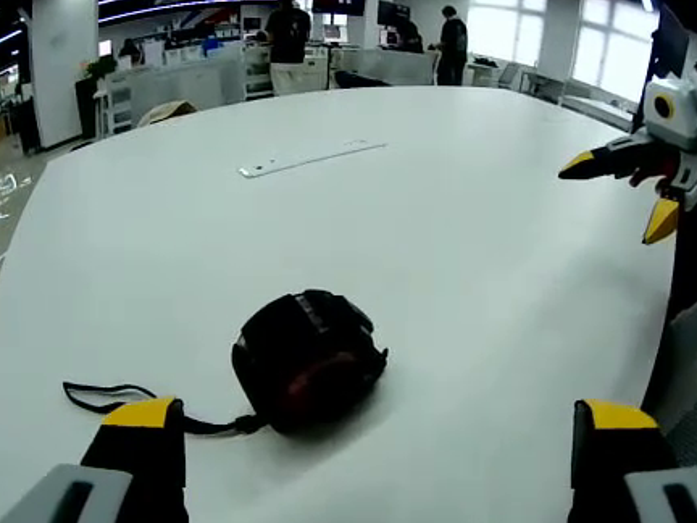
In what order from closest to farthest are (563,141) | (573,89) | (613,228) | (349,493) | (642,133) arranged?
1. (349,493)
2. (642,133)
3. (613,228)
4. (563,141)
5. (573,89)

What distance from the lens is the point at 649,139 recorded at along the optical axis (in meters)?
0.234

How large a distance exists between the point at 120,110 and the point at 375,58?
1.971m

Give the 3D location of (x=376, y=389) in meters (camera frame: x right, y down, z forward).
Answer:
(0.018, 0.093, 0.233)

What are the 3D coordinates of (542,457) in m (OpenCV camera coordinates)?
(0.128, 0.138, 0.178)

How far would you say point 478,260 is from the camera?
1.173 ft

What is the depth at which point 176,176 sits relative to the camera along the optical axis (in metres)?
0.525

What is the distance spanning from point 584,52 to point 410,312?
20.669 feet

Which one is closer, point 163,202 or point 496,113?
point 163,202

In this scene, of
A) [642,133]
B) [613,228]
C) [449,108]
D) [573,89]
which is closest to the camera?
[642,133]

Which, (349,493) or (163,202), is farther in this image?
(163,202)

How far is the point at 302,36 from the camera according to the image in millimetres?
2638

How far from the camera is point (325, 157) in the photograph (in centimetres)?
58.7

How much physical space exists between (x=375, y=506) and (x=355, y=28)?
4.784m

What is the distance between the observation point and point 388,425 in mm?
211

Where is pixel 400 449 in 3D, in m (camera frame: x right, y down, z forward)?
(0.030, 0.122, 0.195)

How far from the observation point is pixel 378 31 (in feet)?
12.493

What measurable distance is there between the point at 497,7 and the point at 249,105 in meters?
6.304

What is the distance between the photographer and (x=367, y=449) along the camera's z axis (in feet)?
0.644

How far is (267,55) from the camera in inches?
111.15

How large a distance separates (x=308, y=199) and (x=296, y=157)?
0.167 m

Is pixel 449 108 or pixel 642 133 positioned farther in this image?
pixel 449 108

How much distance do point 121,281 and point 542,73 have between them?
254.68 inches
